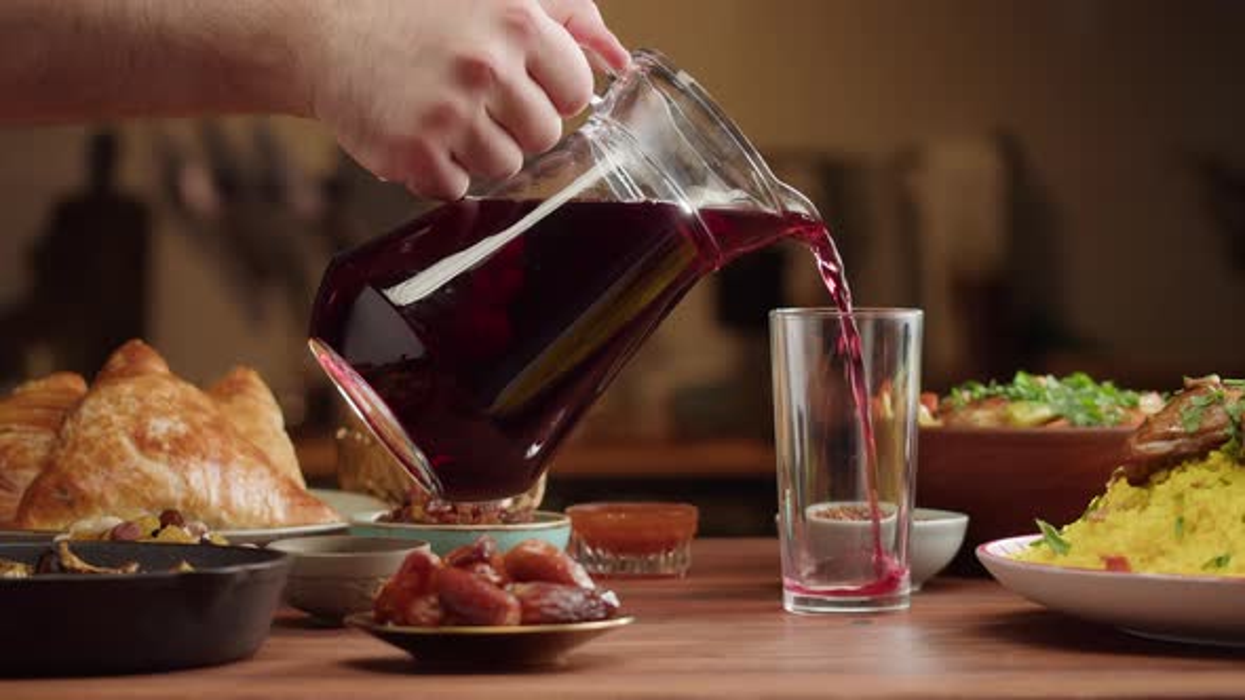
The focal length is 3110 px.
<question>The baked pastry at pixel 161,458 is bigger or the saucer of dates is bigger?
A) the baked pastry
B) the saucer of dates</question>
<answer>A)</answer>
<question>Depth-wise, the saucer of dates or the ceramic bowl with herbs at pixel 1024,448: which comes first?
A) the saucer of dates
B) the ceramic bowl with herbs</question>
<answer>A)</answer>
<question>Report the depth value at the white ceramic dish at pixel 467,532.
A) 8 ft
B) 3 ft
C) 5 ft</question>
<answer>C)</answer>
